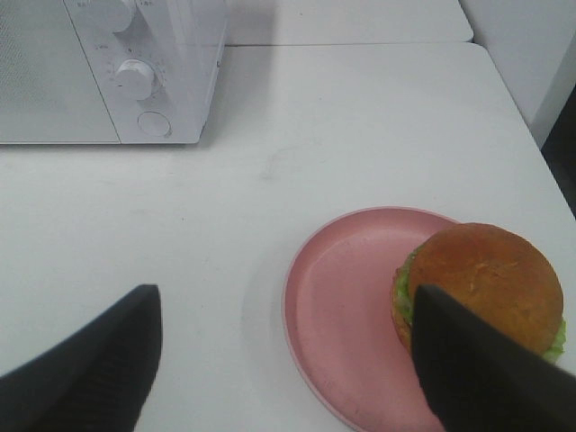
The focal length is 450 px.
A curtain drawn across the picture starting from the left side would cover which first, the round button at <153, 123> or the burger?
The round button
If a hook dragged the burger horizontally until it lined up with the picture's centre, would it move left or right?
Left
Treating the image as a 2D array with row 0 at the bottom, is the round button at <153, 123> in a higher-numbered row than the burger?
Yes
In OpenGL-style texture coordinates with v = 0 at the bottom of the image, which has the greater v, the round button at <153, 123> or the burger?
The round button
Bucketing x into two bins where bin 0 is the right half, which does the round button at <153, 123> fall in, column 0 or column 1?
Column 1
